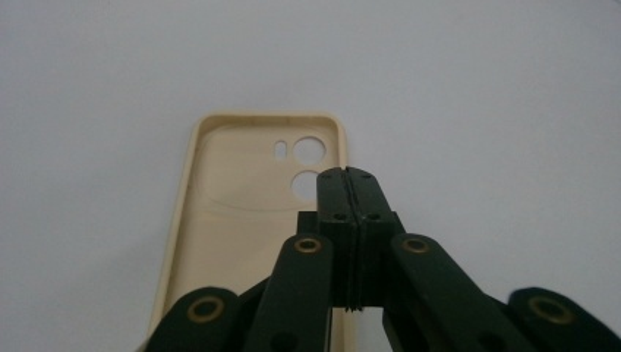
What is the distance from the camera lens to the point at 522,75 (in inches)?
8.14

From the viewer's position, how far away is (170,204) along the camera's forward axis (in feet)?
0.517

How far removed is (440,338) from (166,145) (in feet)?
0.539

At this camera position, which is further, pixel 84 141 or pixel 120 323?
pixel 84 141

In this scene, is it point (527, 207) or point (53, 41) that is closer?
point (527, 207)

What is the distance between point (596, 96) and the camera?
0.200 meters

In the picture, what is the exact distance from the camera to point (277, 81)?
7.79 inches

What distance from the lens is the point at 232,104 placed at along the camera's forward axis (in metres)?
0.188

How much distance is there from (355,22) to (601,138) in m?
0.169

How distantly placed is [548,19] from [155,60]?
0.282m

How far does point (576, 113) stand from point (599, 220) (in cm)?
7.1

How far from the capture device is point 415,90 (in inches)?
7.80

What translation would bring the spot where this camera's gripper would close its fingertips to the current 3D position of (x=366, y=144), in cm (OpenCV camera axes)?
(2.2, -2.5, 6.4)

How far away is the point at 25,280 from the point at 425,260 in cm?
16.8

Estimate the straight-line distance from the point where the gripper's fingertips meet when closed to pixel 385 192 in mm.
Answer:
58

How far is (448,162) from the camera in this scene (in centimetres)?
17.4

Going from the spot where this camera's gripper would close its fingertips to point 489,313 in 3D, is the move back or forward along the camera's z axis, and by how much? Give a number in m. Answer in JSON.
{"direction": "back", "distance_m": 0.062}

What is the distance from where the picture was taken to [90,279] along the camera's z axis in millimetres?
140

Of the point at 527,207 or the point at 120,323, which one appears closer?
the point at 120,323

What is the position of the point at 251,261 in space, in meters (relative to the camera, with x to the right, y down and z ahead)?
(-0.027, 0.039, 0.146)

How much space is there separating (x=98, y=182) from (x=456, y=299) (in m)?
0.173

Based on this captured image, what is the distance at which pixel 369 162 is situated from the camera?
0.172m

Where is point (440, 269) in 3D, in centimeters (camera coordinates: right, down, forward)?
(2.6, 1.8, 6.3)

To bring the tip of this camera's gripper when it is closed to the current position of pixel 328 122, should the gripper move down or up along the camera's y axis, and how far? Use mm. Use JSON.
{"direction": "up", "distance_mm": 38}

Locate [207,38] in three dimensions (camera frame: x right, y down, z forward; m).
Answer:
(-0.070, -0.093, 0.214)

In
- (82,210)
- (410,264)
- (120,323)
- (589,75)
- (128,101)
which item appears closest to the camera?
(410,264)

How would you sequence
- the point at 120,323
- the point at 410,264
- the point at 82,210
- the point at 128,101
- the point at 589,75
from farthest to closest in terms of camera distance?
the point at 589,75 > the point at 128,101 > the point at 82,210 > the point at 120,323 > the point at 410,264
